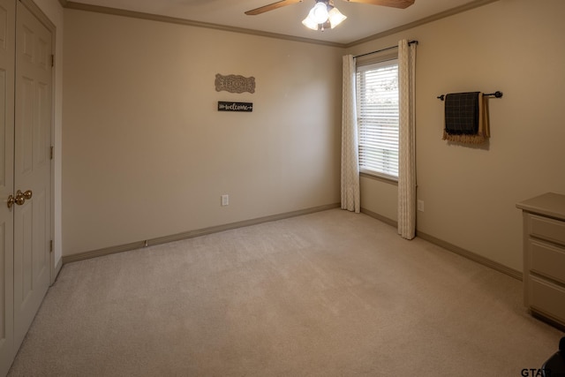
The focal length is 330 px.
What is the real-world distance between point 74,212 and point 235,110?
2.07 m

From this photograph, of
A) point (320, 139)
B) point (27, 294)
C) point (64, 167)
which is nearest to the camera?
point (27, 294)

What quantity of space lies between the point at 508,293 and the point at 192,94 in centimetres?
366

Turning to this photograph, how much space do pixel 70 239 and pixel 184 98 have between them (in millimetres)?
1907

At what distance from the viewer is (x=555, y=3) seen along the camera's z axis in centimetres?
251

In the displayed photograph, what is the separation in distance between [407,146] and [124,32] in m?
3.30

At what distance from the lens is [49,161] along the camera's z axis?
2756 millimetres

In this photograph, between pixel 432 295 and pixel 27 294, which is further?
pixel 432 295

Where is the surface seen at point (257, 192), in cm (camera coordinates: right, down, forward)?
(-34, 5, 439)

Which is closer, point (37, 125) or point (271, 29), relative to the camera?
point (37, 125)

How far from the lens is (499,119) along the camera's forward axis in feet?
9.73

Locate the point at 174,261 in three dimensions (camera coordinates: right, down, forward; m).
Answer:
(-1.11, 0.75, 3.33)

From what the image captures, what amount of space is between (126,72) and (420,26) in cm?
322

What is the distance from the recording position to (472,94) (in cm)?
306

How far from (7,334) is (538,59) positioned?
164 inches

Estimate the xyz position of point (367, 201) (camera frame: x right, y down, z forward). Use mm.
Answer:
(1254, 195, 4793)

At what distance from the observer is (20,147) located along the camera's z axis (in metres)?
2.05

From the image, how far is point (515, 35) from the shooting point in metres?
2.79

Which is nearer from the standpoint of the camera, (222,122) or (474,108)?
(474,108)

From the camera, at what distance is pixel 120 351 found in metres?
2.03

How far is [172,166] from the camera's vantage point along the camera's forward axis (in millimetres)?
3740

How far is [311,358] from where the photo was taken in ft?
6.45

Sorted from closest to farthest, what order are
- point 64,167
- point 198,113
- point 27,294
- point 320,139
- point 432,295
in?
point 27,294, point 432,295, point 64,167, point 198,113, point 320,139
